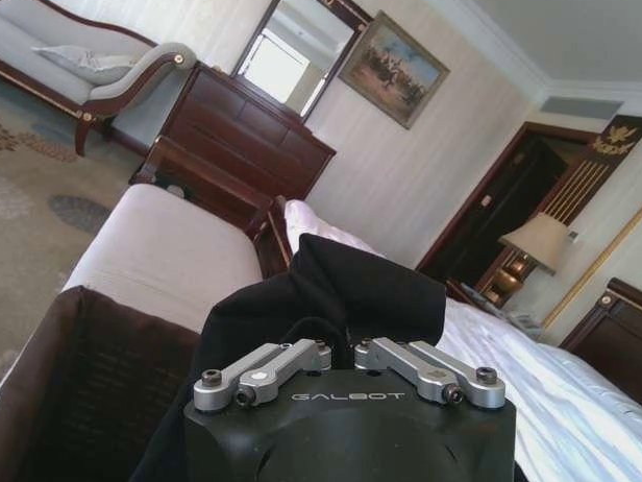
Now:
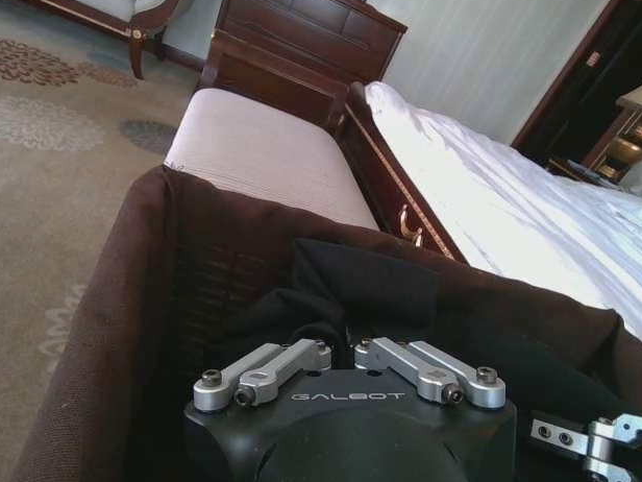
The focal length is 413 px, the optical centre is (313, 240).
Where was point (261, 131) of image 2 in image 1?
[184, 231]
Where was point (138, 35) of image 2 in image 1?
[87, 118]
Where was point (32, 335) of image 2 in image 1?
out of view
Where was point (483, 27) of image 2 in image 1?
[400, 161]
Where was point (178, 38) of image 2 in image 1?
[128, 124]
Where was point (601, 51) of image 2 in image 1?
[492, 195]
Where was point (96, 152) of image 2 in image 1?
[18, 222]
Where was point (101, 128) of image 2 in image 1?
[29, 199]
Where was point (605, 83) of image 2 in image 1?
[495, 222]
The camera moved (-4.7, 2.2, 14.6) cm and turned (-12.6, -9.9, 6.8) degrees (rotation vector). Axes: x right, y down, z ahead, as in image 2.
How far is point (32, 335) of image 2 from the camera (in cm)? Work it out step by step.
Match in image 1: out of view, so can't triangulate
Estimated depth ≈ 86.6 cm
